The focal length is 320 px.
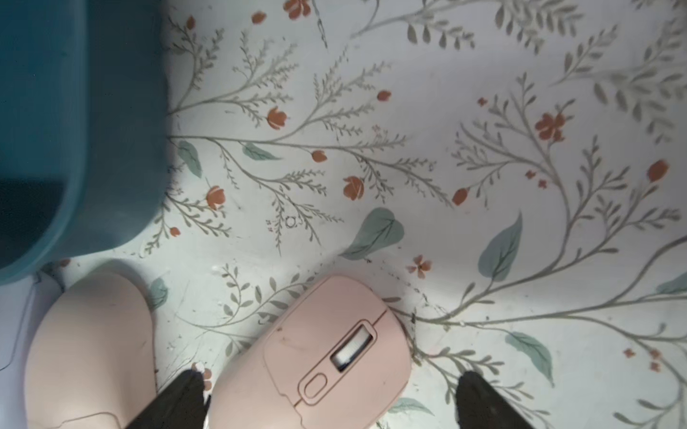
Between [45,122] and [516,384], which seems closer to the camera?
[516,384]

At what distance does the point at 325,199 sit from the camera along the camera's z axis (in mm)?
171

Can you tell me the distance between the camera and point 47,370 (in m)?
0.15

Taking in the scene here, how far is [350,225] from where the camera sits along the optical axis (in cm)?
16.9

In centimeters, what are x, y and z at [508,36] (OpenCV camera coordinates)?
(8.1, -8.3, 16.1)

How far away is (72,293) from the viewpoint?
0.560ft

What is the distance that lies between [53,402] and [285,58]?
197mm

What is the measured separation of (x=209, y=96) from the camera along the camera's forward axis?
0.18 m

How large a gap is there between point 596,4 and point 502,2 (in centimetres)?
4.2

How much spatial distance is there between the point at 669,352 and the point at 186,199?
0.24 metres

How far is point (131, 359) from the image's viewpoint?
0.17 metres

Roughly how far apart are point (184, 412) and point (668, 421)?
198 millimetres

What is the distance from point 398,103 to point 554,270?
10.6 centimetres

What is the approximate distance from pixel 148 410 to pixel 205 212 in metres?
0.12

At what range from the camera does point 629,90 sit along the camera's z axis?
0.15 meters

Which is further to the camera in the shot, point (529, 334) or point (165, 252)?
point (165, 252)

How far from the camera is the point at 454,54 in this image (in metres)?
0.16

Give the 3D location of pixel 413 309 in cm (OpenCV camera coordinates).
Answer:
(3.5, 4.4, 16.3)

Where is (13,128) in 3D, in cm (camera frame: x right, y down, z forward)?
(-21.3, -5.2, 19.6)

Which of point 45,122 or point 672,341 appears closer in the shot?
point 672,341

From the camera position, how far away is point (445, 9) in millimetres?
166
